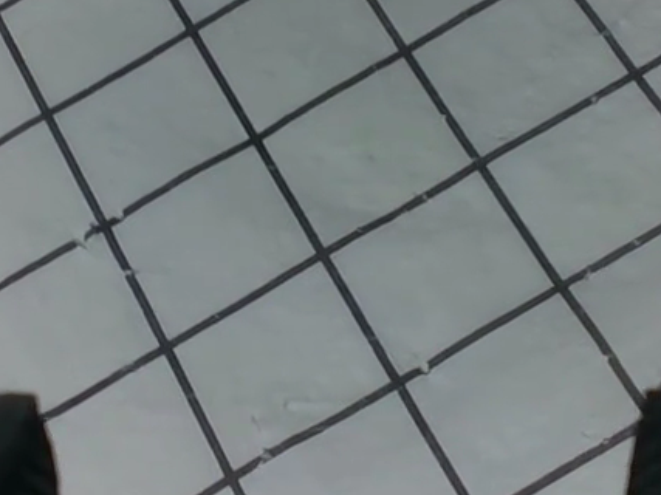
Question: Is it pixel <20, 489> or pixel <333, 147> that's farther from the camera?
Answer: Pixel <333, 147>.

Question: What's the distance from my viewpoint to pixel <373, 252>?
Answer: Somewhere near 357 millimeters.

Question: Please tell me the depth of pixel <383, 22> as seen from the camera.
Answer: Maybe 377 millimeters.

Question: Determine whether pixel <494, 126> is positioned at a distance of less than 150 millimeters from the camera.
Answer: no

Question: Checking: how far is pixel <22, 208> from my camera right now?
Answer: 374 millimeters.

